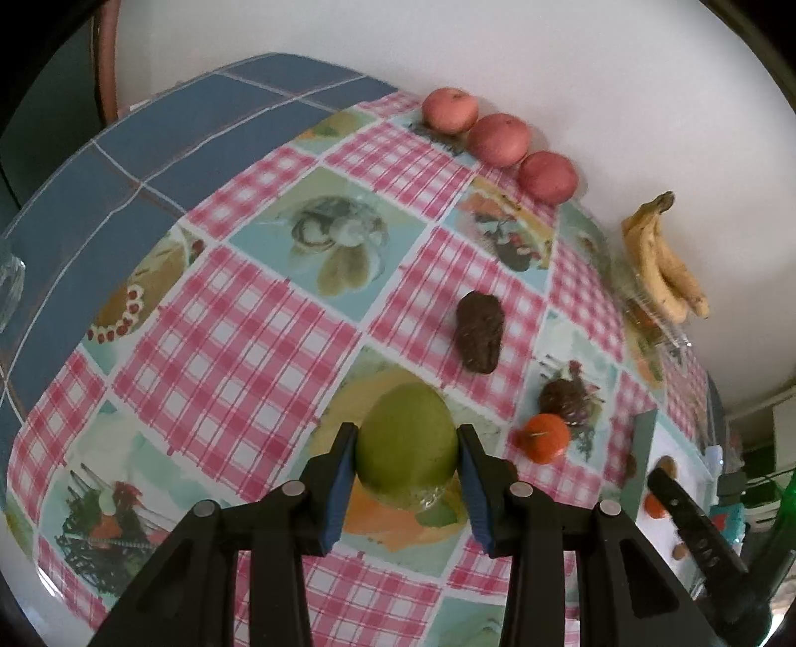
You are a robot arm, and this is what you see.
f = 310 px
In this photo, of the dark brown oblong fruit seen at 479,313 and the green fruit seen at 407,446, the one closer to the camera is the green fruit.
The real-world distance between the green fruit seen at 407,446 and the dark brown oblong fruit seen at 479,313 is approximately 11.9 centimetres.
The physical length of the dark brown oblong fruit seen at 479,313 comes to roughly 5.2 centimetres.
